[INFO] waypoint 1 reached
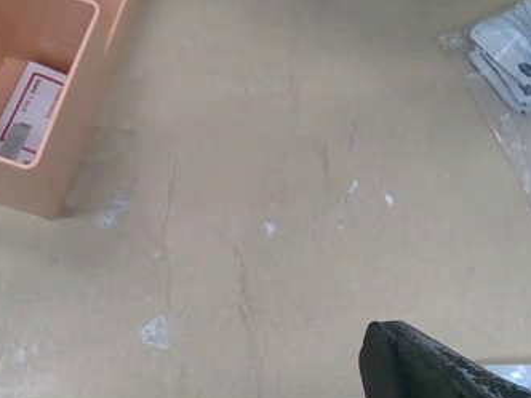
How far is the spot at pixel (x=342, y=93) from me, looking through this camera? The camera is 412 mm from the spot at pixel (x=342, y=93).
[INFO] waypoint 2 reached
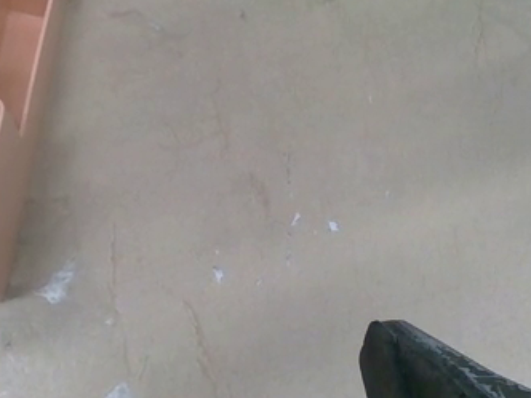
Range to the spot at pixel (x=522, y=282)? Somewhere near 409 mm.
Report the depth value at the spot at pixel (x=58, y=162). 375 mm from the camera.
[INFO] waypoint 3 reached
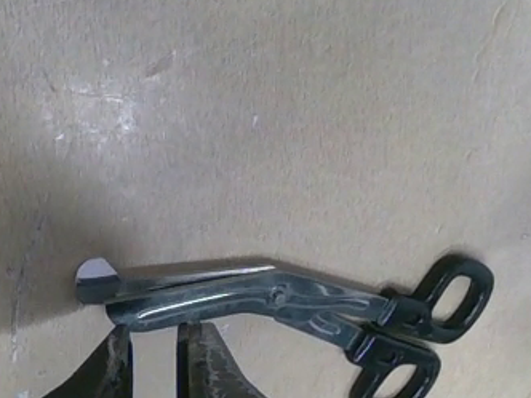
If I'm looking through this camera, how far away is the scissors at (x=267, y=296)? It's 182 mm away.
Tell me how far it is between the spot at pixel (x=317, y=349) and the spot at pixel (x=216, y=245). Looks like 59 mm.
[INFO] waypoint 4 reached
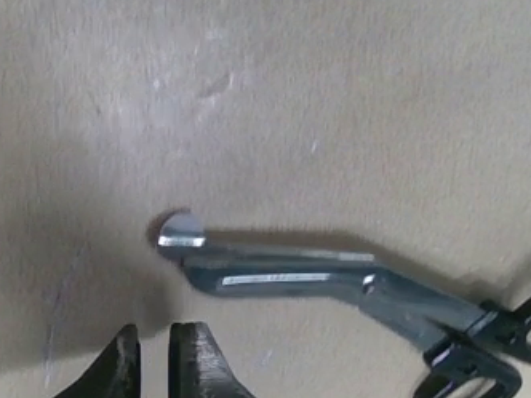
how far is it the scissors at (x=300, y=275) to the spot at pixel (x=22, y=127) Somewhere around 74 mm.
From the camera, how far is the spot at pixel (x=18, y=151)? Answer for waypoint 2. That's 330 mm.
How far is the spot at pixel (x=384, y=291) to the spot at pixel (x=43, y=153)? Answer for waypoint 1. Estimated: 201 mm.
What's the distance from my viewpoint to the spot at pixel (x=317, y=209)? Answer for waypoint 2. Depth: 396 mm.
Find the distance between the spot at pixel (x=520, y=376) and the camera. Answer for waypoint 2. Around 397 mm.
